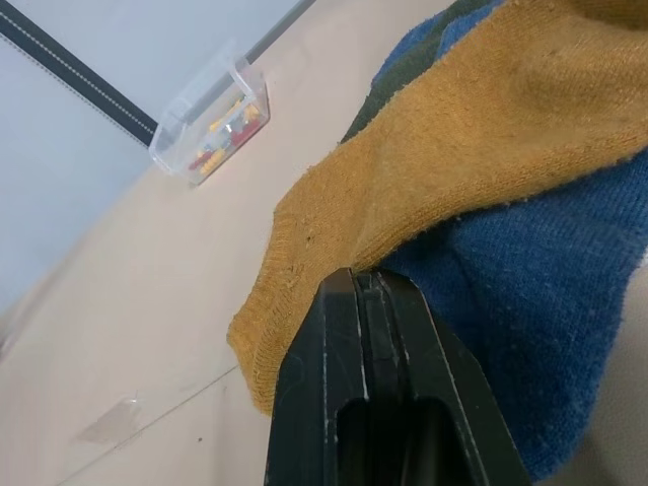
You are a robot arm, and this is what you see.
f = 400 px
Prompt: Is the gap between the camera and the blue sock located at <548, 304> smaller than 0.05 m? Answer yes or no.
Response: no

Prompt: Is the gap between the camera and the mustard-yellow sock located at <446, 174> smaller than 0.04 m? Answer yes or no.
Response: no

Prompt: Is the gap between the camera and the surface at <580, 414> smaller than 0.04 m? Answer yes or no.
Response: no

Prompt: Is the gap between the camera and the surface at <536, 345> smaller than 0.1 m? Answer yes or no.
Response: yes

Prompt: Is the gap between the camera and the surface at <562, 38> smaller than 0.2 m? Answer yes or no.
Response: yes

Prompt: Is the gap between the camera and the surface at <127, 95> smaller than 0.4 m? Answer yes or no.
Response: no

